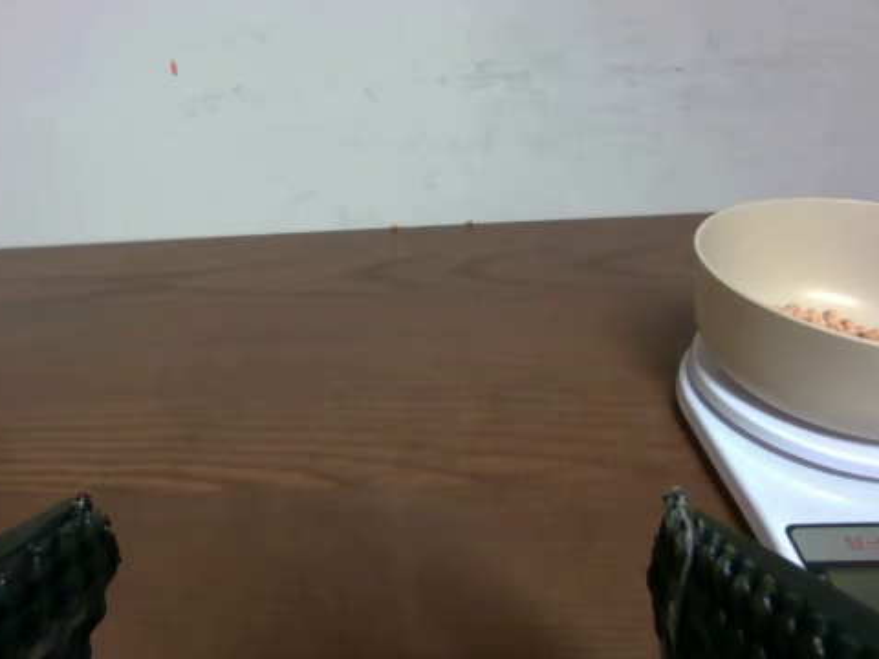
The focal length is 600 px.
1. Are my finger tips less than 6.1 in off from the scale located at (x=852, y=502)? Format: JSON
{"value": false}
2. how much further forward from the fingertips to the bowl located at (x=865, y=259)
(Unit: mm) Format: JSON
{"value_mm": 257}
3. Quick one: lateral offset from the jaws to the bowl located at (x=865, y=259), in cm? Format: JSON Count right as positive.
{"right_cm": 28}
